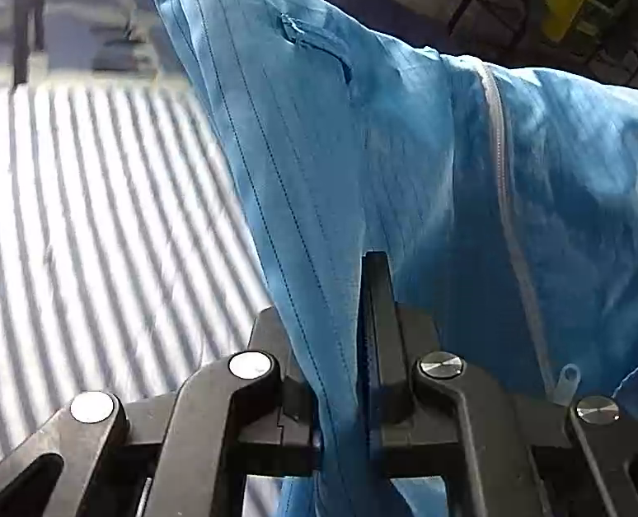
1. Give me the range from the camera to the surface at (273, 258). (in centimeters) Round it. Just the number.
10
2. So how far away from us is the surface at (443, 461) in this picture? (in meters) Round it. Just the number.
0.07
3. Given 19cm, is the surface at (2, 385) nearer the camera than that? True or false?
False.
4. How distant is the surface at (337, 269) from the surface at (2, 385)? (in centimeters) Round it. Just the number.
28
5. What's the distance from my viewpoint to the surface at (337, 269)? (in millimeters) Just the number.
106
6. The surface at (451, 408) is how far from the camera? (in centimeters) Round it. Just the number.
8
